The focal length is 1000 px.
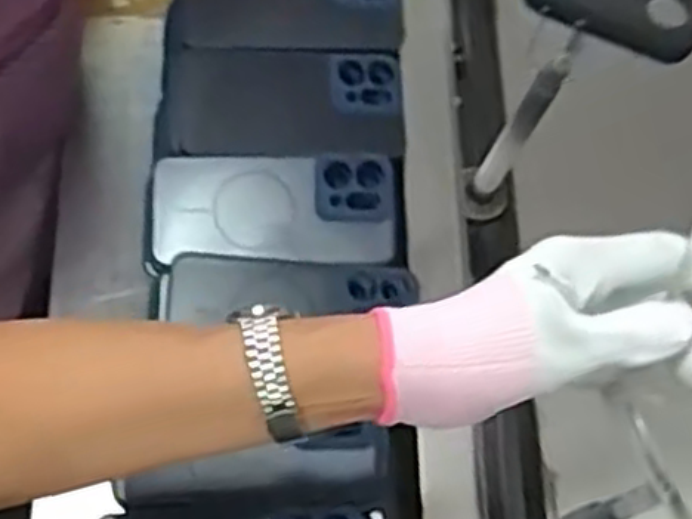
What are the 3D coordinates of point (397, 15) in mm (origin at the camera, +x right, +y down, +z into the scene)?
(34, -175, 746)

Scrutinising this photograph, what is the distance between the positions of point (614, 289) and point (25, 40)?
407mm

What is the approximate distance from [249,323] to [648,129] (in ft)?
1.43

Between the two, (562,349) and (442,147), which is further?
(442,147)

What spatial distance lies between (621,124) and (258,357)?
437mm

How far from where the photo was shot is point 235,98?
70.5cm

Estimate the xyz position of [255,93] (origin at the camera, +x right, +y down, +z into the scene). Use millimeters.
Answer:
(-66, -115, 706)

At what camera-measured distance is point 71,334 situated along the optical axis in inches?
15.48

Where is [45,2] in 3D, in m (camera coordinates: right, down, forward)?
(-0.192, -0.162, 0.626)

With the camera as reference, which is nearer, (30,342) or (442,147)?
(30,342)

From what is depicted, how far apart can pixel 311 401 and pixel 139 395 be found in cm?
7.0

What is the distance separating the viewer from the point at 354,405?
413mm

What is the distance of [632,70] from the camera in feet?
2.42

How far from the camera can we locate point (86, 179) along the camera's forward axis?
0.79 meters

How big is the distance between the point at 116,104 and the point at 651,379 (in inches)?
19.90

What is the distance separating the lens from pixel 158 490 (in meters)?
0.58

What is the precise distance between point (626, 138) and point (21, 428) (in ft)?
1.70

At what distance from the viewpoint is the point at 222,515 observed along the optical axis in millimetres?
575

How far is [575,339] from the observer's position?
403mm

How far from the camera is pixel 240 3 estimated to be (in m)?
0.74
